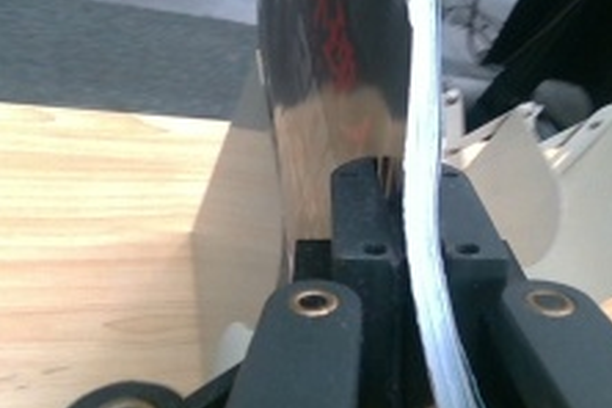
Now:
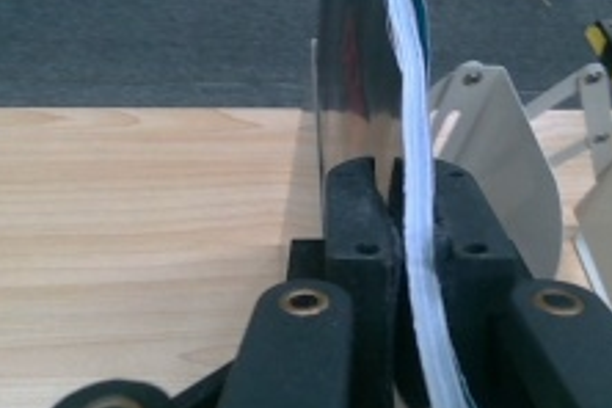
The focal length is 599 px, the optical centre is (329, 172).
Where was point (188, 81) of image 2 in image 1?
[47, 100]
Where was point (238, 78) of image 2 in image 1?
[100, 101]
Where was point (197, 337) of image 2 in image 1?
[119, 309]
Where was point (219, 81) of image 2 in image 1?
[80, 102]
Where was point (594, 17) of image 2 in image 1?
hidden
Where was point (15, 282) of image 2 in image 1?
out of view
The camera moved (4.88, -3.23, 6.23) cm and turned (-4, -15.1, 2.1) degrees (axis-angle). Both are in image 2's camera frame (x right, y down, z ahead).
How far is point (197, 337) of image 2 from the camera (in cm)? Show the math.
In image 1: (119, 309)
Lens distortion: small
Without the rotation = (119, 309) rotated by (4, 15.1, -2.1) degrees = (290, 264)
Parallax in x = 290 − 197 = 93 px
Pixels from centre = 290 − 329 = -39 px
Depth = (focal length × move right − pixels from centre × move ahead) / parallax = (599 × 4.88 − (-39) × 6.23) / 93 = (2923.12 − (-242.97)) / 93 = 3166.09 / 93 = 34.0 cm
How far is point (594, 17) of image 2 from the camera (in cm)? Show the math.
In image 1: hidden, so can't triangulate
Depth by eye ≈ 169.3 cm
